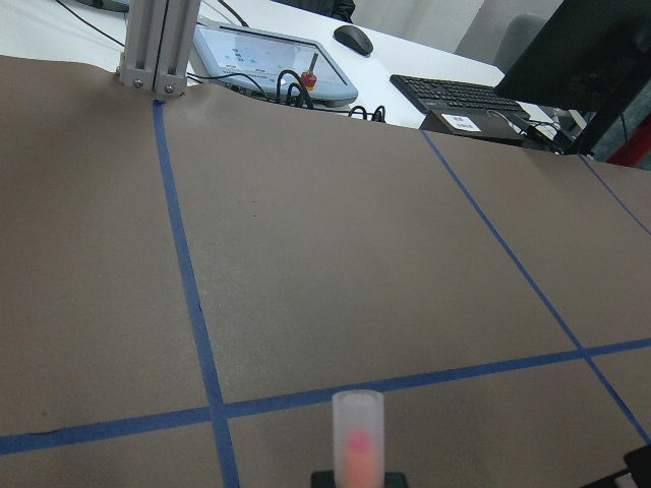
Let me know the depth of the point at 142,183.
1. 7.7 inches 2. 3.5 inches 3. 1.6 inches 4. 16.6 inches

4

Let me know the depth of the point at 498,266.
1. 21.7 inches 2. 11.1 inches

1

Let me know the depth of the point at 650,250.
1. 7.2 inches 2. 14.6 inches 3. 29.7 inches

3

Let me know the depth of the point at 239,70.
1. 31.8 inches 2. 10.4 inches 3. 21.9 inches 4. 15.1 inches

1

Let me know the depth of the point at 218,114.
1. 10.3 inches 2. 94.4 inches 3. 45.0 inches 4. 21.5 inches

4

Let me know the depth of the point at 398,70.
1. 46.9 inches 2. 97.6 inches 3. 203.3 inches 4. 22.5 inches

1

